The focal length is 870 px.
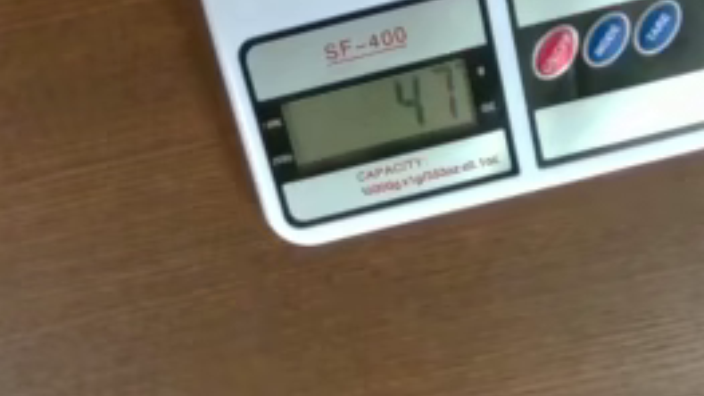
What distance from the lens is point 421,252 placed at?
0.884ft

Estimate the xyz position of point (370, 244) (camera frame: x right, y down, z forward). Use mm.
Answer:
(6, 14, 269)

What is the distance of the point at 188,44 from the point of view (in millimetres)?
257

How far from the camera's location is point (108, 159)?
0.865 ft

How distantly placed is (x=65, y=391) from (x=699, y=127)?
0.210 m

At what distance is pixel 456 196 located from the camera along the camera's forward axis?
9.85 inches

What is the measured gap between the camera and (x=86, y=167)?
26.4 cm

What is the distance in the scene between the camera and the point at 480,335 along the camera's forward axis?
0.902 feet

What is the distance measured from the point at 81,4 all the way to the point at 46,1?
1.0 cm

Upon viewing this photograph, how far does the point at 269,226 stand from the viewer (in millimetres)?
268

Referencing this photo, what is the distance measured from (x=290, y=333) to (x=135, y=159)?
0.072 metres

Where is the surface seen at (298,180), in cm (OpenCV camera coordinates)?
(-1.5, -0.5, 24.7)

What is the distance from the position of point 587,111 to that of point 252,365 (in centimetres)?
12.9

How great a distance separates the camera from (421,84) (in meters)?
0.240

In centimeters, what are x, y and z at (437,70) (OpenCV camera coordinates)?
(2.4, -3.5, 23.9)

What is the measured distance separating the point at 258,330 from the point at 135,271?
42mm

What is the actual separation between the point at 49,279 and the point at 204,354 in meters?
0.053

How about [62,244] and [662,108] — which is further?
[62,244]

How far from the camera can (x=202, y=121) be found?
26.2 centimetres
